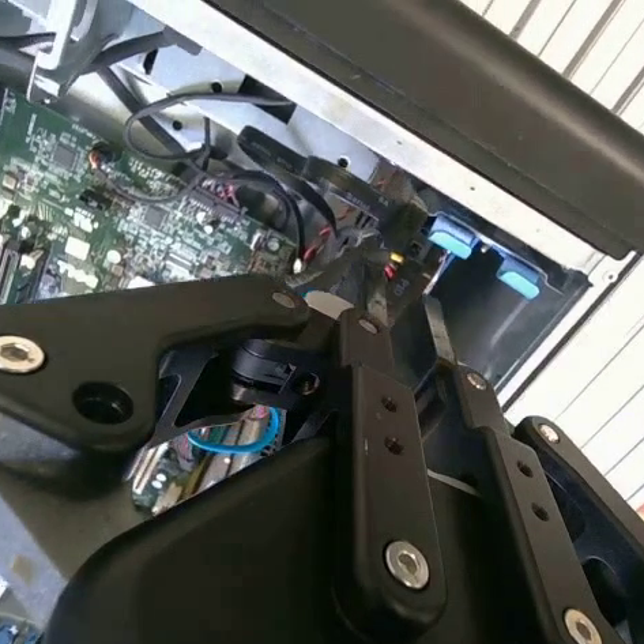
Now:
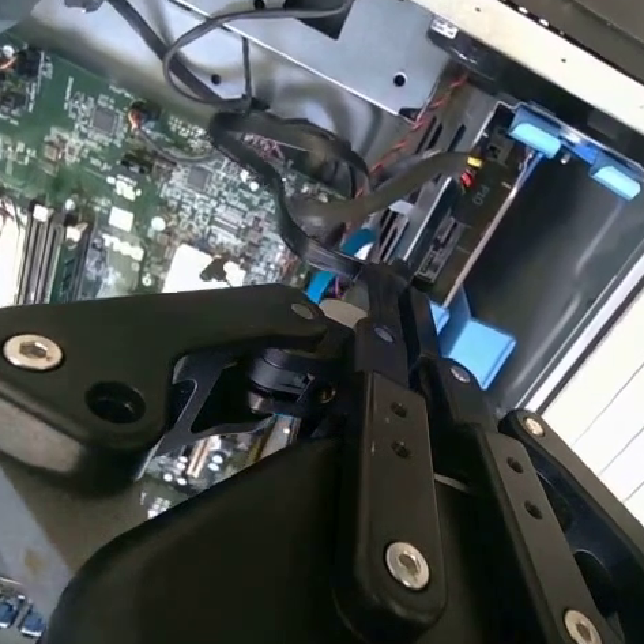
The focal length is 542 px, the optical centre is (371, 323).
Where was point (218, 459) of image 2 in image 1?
[162, 477]
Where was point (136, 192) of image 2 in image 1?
[94, 225]
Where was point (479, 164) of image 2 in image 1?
[401, 260]
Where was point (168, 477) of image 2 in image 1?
hidden
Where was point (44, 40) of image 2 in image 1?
[9, 78]
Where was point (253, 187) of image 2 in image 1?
[208, 229]
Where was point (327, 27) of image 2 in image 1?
[279, 113]
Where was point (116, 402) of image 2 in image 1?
on the gripper
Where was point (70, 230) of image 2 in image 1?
[24, 258]
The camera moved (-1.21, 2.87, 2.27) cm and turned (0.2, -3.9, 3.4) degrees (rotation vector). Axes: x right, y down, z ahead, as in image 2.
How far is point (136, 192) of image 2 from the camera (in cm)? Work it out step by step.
Match in image 1: (94, 225)
Lens distortion: small
Corrected for the turn = (94, 225) rotated by (-0.2, 3.9, -3.4) degrees = (134, 245)
Shift in y = 245 − 192 = 53 px
Pixels from centre = 245 − 323 = -78 px
Depth = (focal length × move down − pixels from centre × move ahead) ÷ shift = (542 × 2.87 − (-78) × 2.27) ÷ 53 = (1555.54 − (-177.06)) ÷ 53 = 1732.6 ÷ 53 = 32.7 cm
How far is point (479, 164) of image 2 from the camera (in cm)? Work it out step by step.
Match in image 1: (401, 260)
Lens distortion: small
Corrected for the turn = (401, 260) rotated by (-0.2, 3.9, -3.4) degrees = (434, 259)
Shift in y = 259 − 164 = 95 px
Pixels from centre = 259 − 323 = -64 px
Depth = (focal length × move down − pixels from centre × move ahead) ÷ shift = (542 × 2.87 − (-64) × 2.27) ÷ 95 = (1555.54 − (-145.28)) ÷ 95 = 1700.82 ÷ 95 = 17.9 cm
